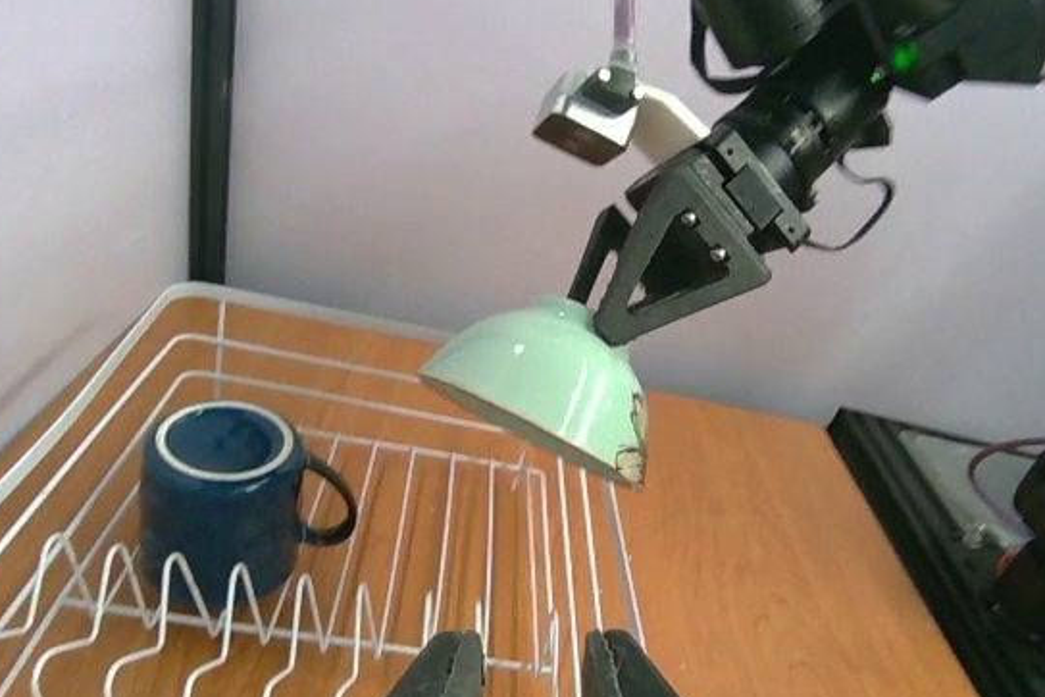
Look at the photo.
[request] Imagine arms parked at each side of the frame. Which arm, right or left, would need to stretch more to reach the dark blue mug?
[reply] Right
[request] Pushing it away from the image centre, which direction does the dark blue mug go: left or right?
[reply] Left
